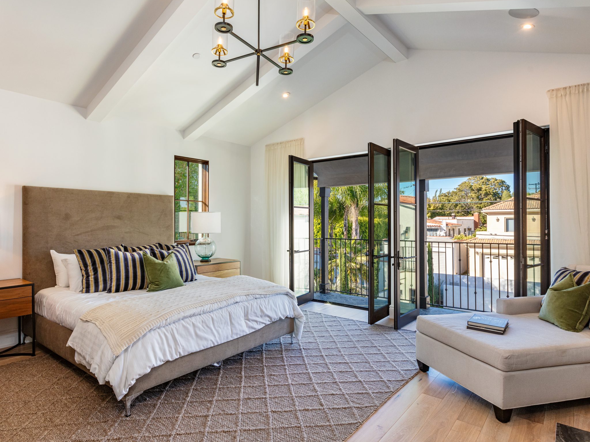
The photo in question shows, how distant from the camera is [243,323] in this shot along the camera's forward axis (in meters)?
2.99

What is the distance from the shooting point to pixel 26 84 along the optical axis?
3402 mm

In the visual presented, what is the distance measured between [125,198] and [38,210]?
94 cm

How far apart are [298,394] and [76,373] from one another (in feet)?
5.90

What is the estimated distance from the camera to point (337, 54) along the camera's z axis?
14.8 ft

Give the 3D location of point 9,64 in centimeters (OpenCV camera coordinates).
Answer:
(-253, -139, 312)

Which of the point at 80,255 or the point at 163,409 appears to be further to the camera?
the point at 80,255

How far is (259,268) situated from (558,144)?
4.07 metres

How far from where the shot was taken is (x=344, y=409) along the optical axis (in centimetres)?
238

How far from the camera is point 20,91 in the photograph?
347 cm

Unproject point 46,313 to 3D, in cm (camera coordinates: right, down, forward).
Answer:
(-222, 83, 311)

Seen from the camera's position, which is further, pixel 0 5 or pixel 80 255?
pixel 80 255

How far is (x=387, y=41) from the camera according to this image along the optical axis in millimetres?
4080

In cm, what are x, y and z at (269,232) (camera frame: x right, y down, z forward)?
(-41, 18, 579)

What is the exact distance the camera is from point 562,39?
3428 millimetres

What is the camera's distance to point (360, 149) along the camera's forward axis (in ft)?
16.6

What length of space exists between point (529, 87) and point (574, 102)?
0.43 m

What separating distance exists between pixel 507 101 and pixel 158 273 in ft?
12.9

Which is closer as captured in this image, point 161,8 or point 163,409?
point 163,409

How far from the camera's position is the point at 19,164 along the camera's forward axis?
137 inches

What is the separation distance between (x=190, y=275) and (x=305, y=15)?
106 inches
